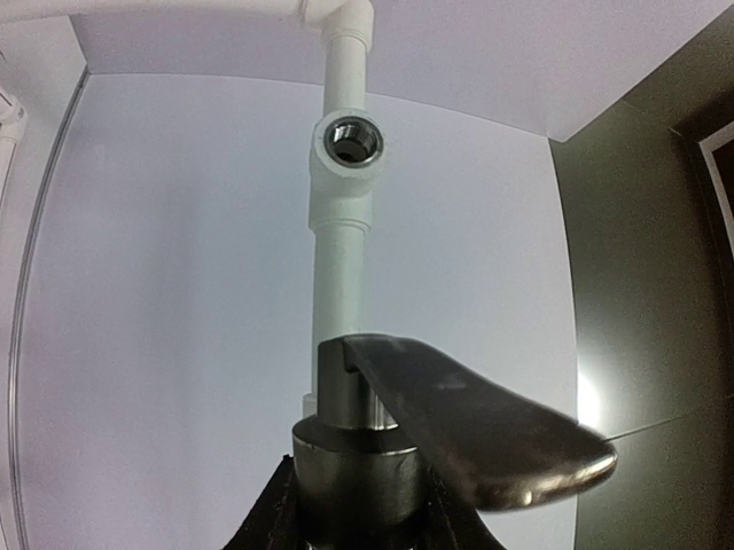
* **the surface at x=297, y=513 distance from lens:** 0.069 meters.
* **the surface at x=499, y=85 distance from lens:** 0.622 meters.
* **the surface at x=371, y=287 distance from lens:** 0.579 meters.
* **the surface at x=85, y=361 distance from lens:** 0.445 meters.
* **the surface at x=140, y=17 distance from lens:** 0.443 meters.
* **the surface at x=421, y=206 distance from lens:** 0.634 meters.
